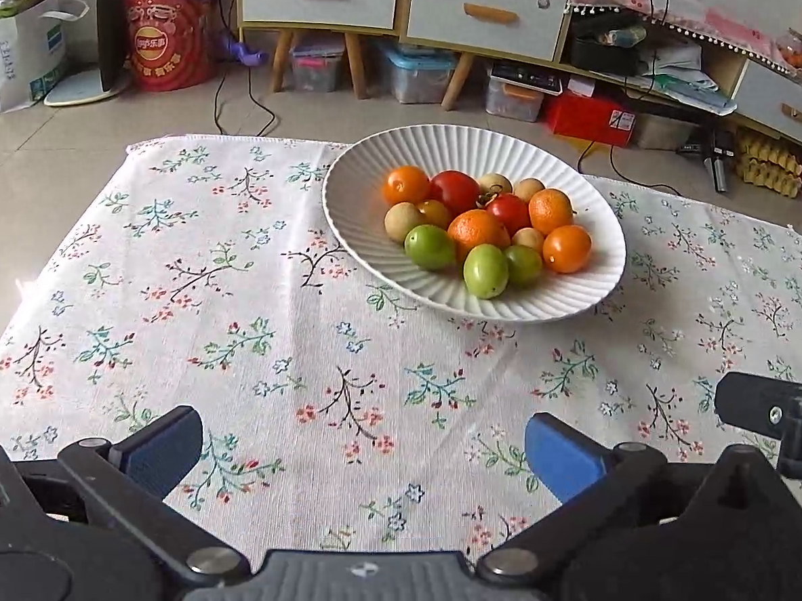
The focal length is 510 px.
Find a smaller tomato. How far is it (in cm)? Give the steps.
Position in the image: (407, 183)
Endpoints: (383, 186), (430, 183)
Span in the image = √((430 − 383)² + (186 − 183)²) = 47 px
Real span ≈ 3.1 cm
Distance from the camera = focal length × real span ÷ span in the image = 510 × 3.1 ÷ 47 = 33.6 cm
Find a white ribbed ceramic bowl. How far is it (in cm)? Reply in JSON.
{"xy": [354, 205], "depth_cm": 31.7}
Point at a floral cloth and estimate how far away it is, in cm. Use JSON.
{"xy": [365, 419], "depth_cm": 24.9}
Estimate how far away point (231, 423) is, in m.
0.24
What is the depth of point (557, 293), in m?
0.28
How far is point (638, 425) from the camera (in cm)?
25.0
